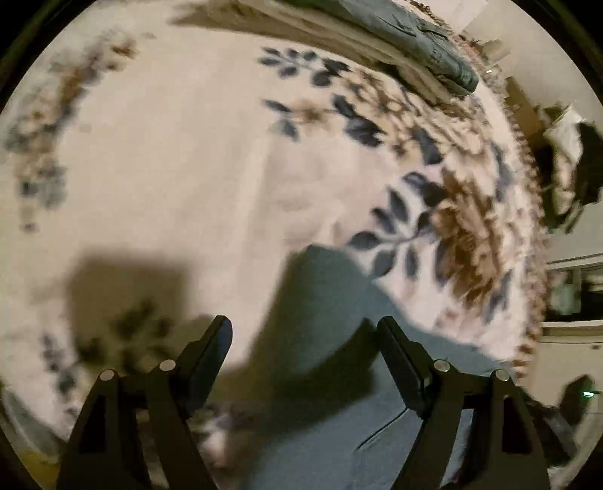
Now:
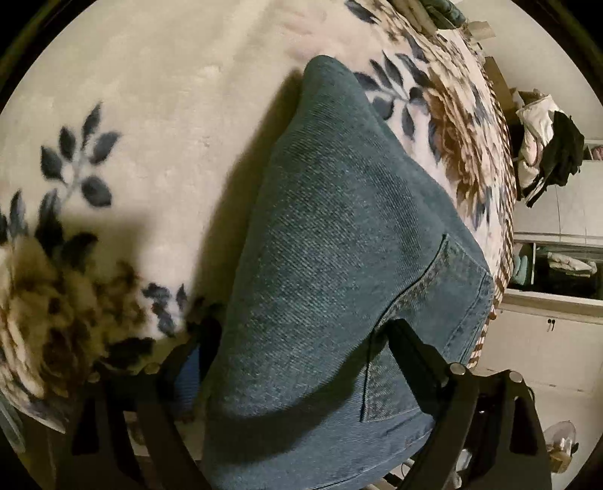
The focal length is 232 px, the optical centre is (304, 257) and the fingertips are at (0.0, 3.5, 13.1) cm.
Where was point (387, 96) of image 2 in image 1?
[389, 245]
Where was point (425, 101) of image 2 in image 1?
[434, 226]
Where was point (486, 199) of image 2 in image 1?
[503, 287]
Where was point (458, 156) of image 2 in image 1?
[470, 266]
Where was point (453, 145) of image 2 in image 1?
[464, 257]
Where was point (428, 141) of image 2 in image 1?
[434, 271]
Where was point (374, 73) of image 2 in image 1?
[376, 224]
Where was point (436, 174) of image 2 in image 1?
[438, 302]
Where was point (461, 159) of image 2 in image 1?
[474, 266]
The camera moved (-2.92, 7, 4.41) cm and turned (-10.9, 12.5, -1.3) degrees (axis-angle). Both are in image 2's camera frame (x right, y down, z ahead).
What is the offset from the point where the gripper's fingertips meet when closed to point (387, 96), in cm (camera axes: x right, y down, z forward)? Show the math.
Match in image 1: (389, 245)
Lens distortion: too large to triangulate
Depth by eye ≈ 12.0 cm
Right of the camera ≈ 5.6 cm
Down from the camera ≈ -10.8 cm
Offset = (right, down, depth) - fingertips = (5.6, -10.8, 12.0) - (0.0, 3.5, 13.1) = (5.6, -14.3, -1.1) cm
Would the fingertips close on that exact spot? no
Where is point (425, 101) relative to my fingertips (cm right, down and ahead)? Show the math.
Match in image 1: (434, 226)
Lens distortion: too large to triangulate
Depth by eye ≈ 14.2 cm
Right of the camera ≈ 10.2 cm
Down from the camera ≈ -13.1 cm
Offset = (right, down, depth) - fingertips = (10.2, -13.1, 14.2) - (0.0, 3.5, 13.1) = (10.2, -16.6, 1.1) cm
Would the fingertips close on that exact spot? no
